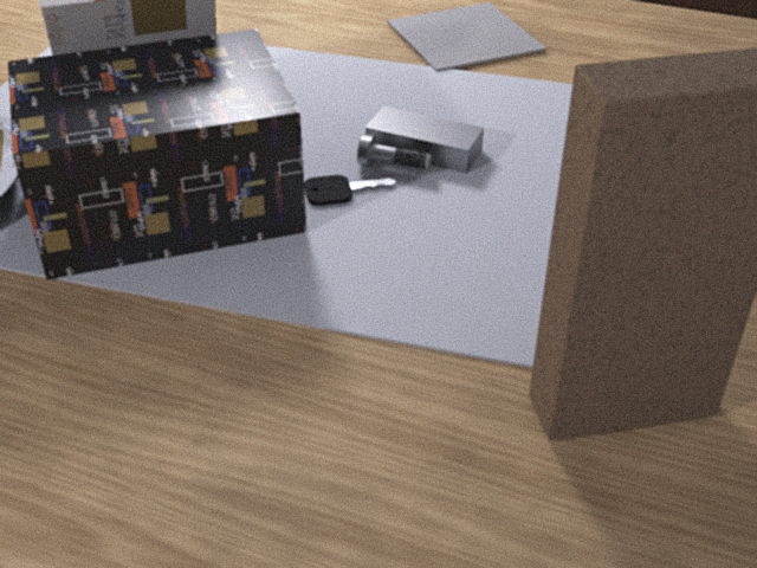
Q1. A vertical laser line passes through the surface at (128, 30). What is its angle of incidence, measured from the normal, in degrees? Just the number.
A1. 64

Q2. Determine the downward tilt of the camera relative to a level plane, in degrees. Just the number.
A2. 39

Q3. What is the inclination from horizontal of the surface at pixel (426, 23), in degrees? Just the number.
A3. 0

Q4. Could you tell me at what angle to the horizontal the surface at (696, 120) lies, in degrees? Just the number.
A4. 90

